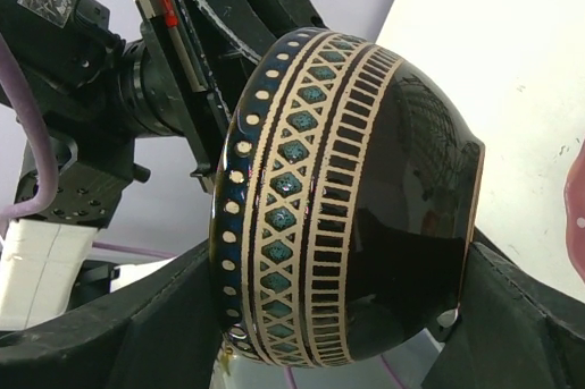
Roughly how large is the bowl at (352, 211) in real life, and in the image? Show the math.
Physical size: about 9.2 cm
Edges: (320, 366), (369, 43)
Apparent size = sqrt((369 - 320)^2 + (366 - 43)^2) = 327 px
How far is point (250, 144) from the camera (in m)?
0.120
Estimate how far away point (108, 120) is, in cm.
28.3
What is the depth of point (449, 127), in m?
0.142
